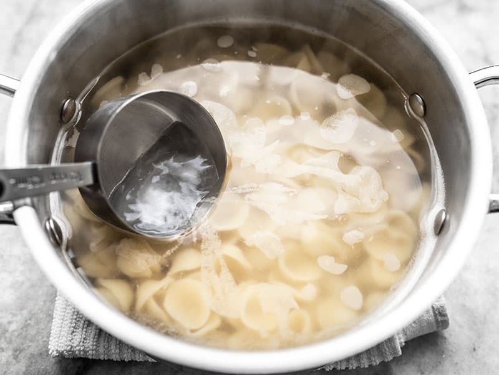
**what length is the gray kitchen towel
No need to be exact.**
about 24 cm

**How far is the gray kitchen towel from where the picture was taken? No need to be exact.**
about 52 cm

